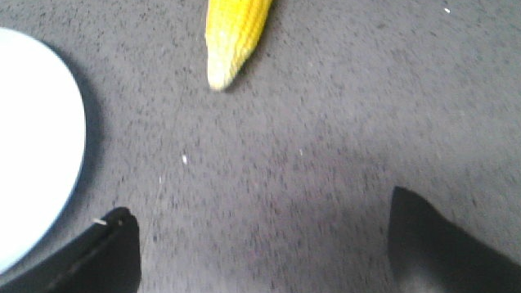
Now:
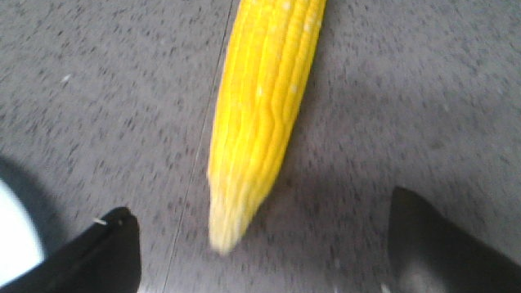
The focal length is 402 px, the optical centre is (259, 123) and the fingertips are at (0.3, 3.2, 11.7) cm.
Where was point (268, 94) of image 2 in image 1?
out of view
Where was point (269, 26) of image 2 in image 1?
out of view
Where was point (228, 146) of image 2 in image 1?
[220, 9]
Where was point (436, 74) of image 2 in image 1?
out of view
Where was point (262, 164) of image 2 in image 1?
[246, 22]
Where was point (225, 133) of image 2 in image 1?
[217, 0]
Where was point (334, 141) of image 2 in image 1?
[303, 26]
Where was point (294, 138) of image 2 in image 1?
[271, 20]
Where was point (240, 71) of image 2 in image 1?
out of view
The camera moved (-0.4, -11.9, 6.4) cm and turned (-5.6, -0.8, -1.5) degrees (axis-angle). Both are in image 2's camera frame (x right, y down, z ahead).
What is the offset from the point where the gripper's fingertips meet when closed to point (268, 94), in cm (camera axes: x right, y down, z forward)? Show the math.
In image 1: out of view, so can't triangulate
Depth ≈ 21.5 cm
Right of the camera = (x − centre x) × depth ÷ focal length = (268 − 259) × 21.5 ÷ 402 = 0.5 cm
Down from the camera = (y − centre y) × depth ÷ focal length = (94 − 123) × 21.5 ÷ 402 = -1.6 cm
From the fingertips = (right, down, depth) − fingertips = (0.5, -1.6, 21.5) − (0.3, 3.2, 11.7) = (0.2, -4.8, 9.8) cm
If I closed now, would that point be between the fingertips? no
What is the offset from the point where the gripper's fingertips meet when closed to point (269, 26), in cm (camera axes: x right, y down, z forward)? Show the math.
In image 1: out of view, so can't triangulate
Depth ≈ 22.2 cm
Right of the camera = (x − centre x) × depth ÷ focal length = (269 − 259) × 22.2 ÷ 402 = 0.6 cm
Down from the camera = (y − centre y) × depth ÷ focal length = (26 − 123) × 22.2 ÷ 402 = -5.4 cm
From the fingertips = (right, down, depth) − fingertips = (0.6, -5.4, 22.2) − (0.3, 3.2, 11.7) = (0.3, -8.6, 10.5) cm
If I closed now, would that point be between the fingertips? no
